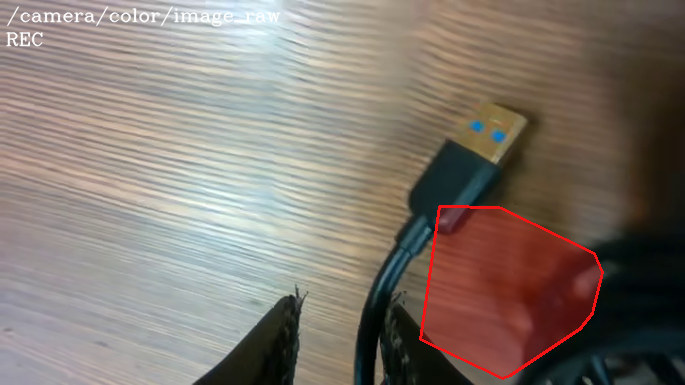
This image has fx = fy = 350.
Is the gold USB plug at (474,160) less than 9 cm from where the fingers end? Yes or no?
Yes.

